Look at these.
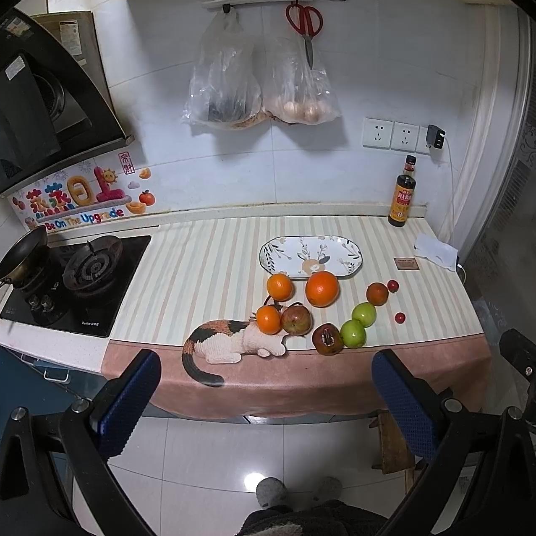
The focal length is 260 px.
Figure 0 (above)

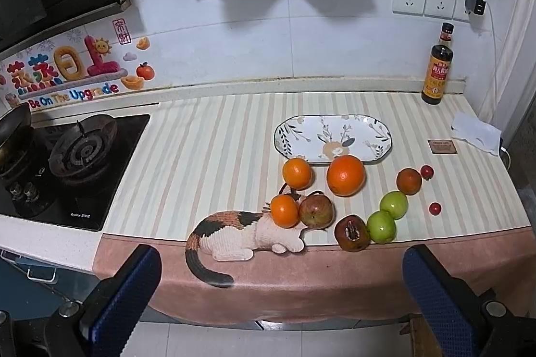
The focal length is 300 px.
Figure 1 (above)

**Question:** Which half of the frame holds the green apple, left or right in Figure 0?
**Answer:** Right.

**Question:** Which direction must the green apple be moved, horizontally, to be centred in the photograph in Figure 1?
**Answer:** Left.

